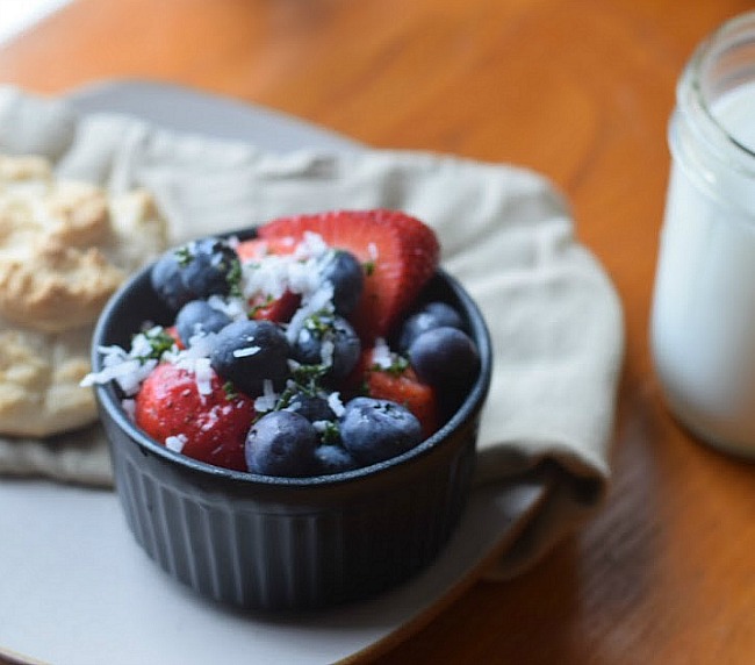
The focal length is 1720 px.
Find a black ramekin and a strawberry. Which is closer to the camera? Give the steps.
Black ramekin: pixel (287, 514), depth ≈ 36.8 cm
Strawberry: pixel (379, 254), depth ≈ 40.5 cm
Compare the depths: 36.8 < 40.5
Answer: black ramekin
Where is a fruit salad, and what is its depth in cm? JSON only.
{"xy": [297, 345], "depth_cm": 38.1}
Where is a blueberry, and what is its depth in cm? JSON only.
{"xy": [195, 272], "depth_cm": 39.6}
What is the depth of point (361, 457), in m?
0.367
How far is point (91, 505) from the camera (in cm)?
41.1
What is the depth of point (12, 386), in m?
0.413
